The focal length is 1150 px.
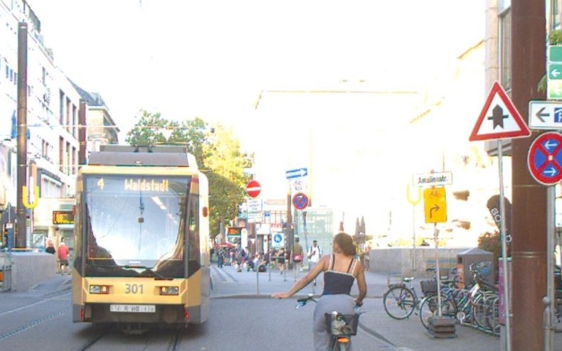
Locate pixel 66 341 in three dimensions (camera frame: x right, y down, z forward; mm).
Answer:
(-3742, 2755, 19836)

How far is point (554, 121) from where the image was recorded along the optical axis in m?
13.6

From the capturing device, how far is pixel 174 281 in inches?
768

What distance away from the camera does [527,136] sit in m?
14.6

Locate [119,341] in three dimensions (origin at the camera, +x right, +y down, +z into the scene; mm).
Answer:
(-2830, 2781, 20004)

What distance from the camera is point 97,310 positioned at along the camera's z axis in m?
20.1

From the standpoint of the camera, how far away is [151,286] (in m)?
19.3

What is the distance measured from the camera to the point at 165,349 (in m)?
18.5

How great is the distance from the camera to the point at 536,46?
55.1 feet

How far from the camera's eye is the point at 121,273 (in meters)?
19.5

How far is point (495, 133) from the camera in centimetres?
1508
